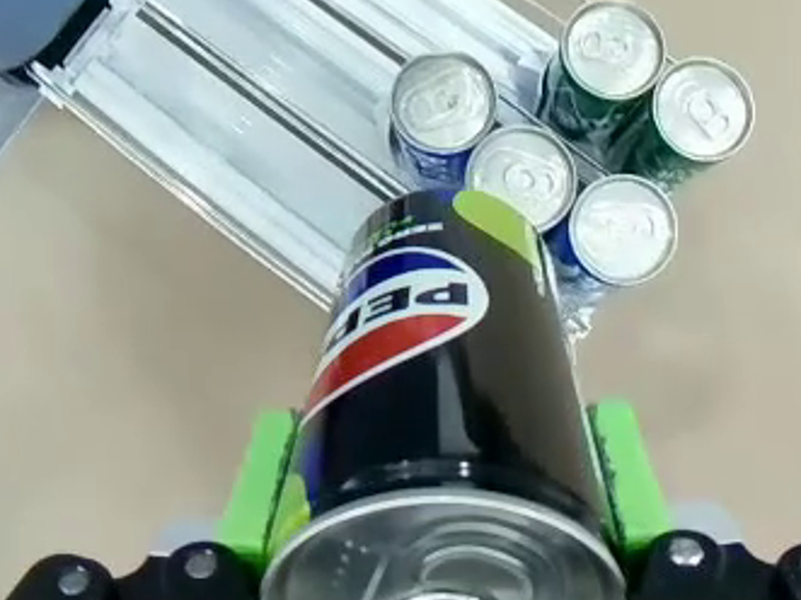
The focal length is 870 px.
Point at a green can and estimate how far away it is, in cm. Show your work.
Pixel: (700, 117)
Edge pixels: (651, 101), (732, 154)
Apparent span = sqrt((732 - 651)^2 + (154 - 101)^2) = 97 px
Actual span ≈ 4.8 cm
Distance = focal length * actual span / apparent span = 870 * 4.8 / 97 = 43.1 cm
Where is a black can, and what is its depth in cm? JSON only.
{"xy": [441, 589], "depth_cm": 10.4}
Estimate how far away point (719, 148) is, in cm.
40.8
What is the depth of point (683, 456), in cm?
51.8
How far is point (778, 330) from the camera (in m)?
0.532
